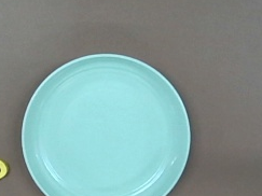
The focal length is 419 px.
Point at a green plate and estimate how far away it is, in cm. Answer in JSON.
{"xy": [106, 137], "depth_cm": 51.2}
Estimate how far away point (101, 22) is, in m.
0.488
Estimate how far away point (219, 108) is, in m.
0.509
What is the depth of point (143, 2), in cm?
48.3
